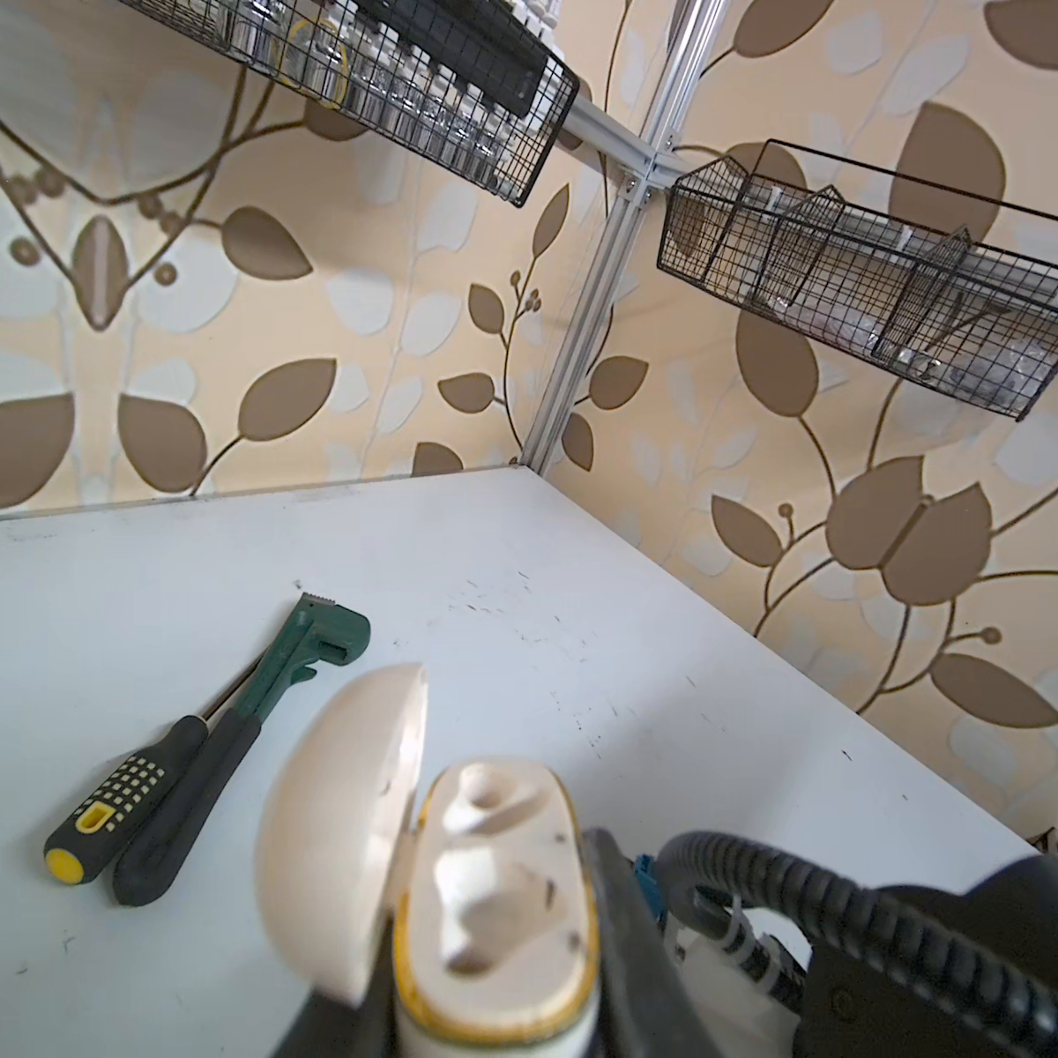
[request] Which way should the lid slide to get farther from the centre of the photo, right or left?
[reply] Left.
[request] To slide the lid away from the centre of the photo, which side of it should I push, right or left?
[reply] Right.
